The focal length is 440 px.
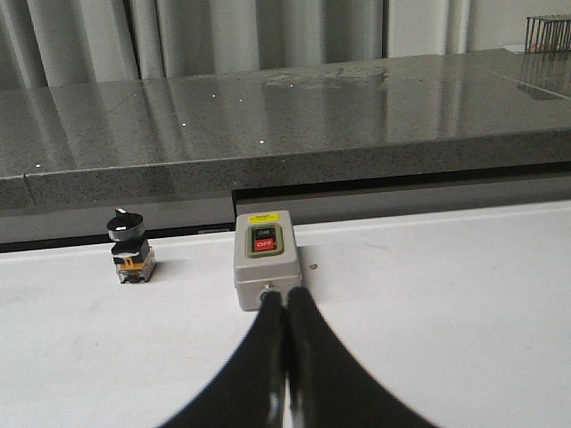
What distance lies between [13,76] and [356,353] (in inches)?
43.63

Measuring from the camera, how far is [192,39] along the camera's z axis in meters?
1.073

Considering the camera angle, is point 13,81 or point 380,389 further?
point 13,81

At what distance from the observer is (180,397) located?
324 mm

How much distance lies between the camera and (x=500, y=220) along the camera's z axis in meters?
0.519

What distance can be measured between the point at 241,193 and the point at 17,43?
2.721 feet

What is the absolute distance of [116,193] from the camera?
503 mm

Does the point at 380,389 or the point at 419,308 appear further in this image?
the point at 419,308

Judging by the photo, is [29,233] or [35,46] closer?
[29,233]

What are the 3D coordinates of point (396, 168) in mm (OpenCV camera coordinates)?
(132, -41, 510)

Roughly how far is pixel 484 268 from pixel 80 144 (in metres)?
0.515

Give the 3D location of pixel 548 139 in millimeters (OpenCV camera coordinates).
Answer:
(301, -73, 502)

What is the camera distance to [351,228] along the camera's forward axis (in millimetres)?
526

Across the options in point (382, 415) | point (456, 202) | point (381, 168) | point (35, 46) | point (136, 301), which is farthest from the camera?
point (35, 46)

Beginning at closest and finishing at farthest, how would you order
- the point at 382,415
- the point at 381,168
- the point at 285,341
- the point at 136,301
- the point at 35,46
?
the point at 382,415
the point at 285,341
the point at 136,301
the point at 381,168
the point at 35,46

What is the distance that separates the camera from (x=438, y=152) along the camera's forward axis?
50.3 centimetres

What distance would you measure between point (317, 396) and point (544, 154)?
0.539 metres

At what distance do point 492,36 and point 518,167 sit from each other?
625 millimetres

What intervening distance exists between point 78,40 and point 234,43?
367mm

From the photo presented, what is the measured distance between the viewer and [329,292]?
419 mm

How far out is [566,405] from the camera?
29.3 cm

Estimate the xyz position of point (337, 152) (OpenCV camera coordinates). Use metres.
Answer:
(0.063, -0.059, 0.498)

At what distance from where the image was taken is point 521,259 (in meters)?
0.446
